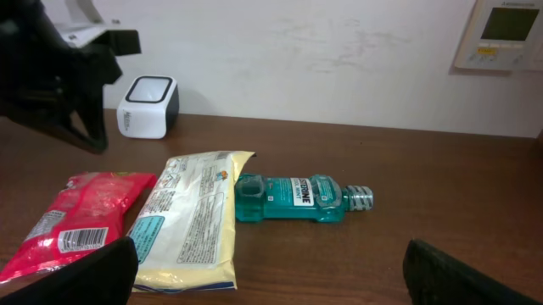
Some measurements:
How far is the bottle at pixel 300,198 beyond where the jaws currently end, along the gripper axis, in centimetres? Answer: 20.8 centimetres.
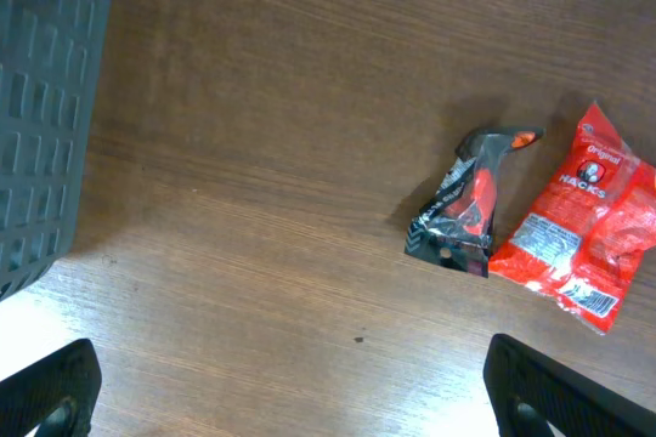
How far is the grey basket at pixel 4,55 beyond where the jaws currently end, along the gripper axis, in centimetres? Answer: 17.2 centimetres.
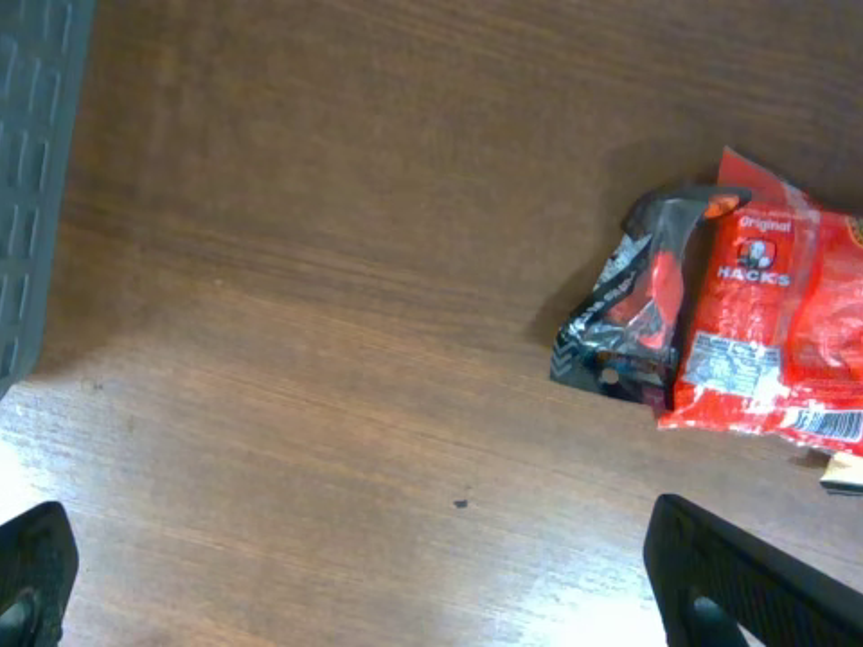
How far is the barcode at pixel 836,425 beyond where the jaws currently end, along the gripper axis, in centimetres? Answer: 19.5 centimetres.
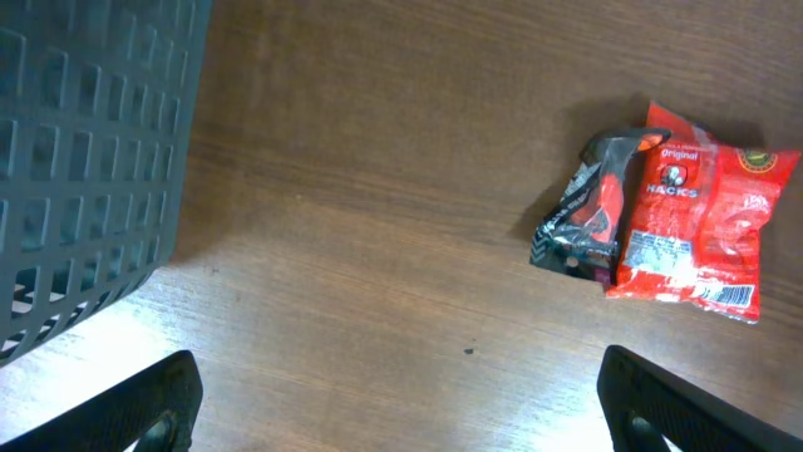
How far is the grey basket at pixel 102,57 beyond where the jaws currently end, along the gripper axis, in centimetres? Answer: 17.2 centimetres.
